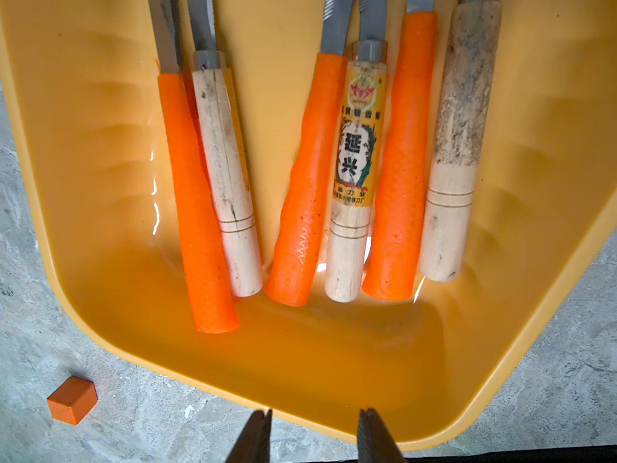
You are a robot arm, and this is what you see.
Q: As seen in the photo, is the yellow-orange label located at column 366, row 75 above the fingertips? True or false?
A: True.
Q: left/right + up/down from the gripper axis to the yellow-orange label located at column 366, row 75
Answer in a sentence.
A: For the TCP to aim directly at the yellow-orange label, the required in-plane correction is 26 mm to the right and 89 mm up.
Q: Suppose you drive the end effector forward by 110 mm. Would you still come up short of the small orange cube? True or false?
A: True
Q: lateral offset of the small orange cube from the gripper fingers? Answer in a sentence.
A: Lining my fingers up with the small orange cube takes a sideways move of 245 mm to the left.
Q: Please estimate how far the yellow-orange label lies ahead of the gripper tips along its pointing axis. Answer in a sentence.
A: Moving straight along its axis, the tool tip reaches the level of the yellow-orange label after 105 mm.
